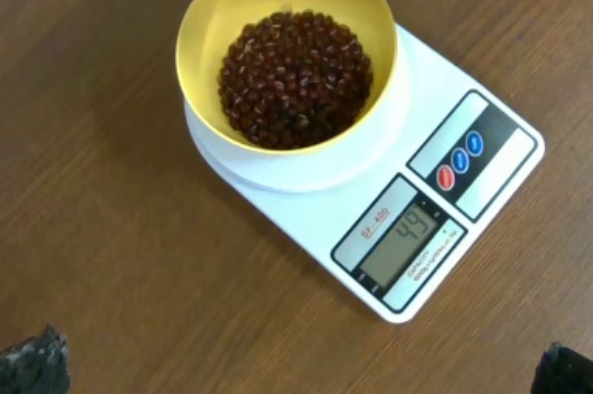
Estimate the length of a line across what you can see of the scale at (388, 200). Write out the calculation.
Actual size ≈ 15.1 cm
Edge pixels: (283, 231), (432, 52)
Apparent size = √((432 - 283)² + (231 - 52)²) = 233 px
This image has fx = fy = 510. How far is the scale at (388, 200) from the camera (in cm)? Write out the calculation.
Distance = focal length · actual size / apparent size = 510 · 15.1 / 233 = 33.1 cm
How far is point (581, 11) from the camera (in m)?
0.352
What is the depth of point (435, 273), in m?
0.305
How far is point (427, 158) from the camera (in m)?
0.315
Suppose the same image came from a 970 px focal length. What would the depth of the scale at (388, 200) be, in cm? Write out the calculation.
Distance = focal length · actual size / apparent size = 970 · 15.1 / 233 = 62.9 cm
